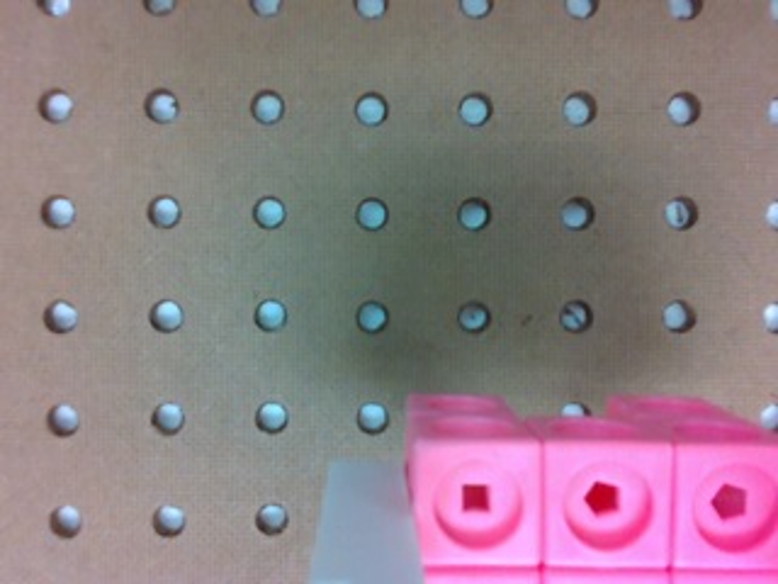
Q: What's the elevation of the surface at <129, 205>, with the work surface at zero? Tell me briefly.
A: It's 0.000m up.
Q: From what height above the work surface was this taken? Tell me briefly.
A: It's 0.184m up.
